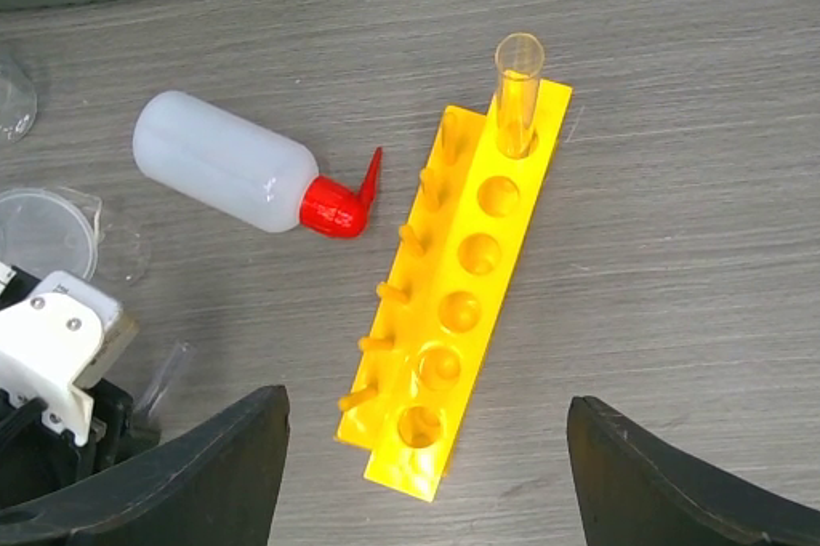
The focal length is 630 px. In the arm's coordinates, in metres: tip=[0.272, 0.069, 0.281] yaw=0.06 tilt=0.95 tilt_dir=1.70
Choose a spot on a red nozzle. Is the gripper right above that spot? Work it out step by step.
Red nozzle: at (332, 208)
Going straight down, the gripper lands at: (463, 391)
Offset right in the picture ≈ -0.082 m
Offset up in the picture ≈ 0.108 m
Picture right, in the arm's axes = (cos(yaw), sin(yaw)) = (cos(0.06), sin(0.06)) = (0.998, 0.060)
Picture up, in the arm's axes = (-sin(yaw), cos(yaw)) = (-0.060, 0.998)
Move = offset right × picture right + offset up × picture up = -0.082 × (0.998, 0.060) + 0.108 × (-0.060, 0.998) = (-0.088, 0.103) m
New position = tip + move = (0.272, 0.069) + (-0.088, 0.103) = (0.184, 0.172) m
Length of the move = √((-0.088)² + 0.103²) = 0.135 m
Lined up (within 0.02 m)? 0.135 ≥ 0.02, so no
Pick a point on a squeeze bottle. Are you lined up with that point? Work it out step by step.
Squeeze bottle: at (253, 173)
Going straight down, the gripper lands at: (463, 391)
Offset right in the picture ≈ -0.128 m
Offset up in the picture ≈ 0.129 m
Picture right, in the arm's axes = (cos(yaw), sin(yaw)) = (cos(0.06), sin(0.06)) = (0.998, 0.060)
Picture up, in the arm's axes = (-sin(yaw), cos(yaw)) = (-0.060, 0.998)
Move = offset right × picture right + offset up × picture up = -0.128 × (0.998, 0.060) + 0.129 × (-0.060, 0.998) = (-0.135, 0.121) m
New position = tip + move = (0.272, 0.069) + (-0.135, 0.121) = (0.137, 0.190) m
Length of the move = √((-0.135)² + 0.121²) = 0.181 m
Lined up (within 0.02 m)? 0.181 ≥ 0.02, so no
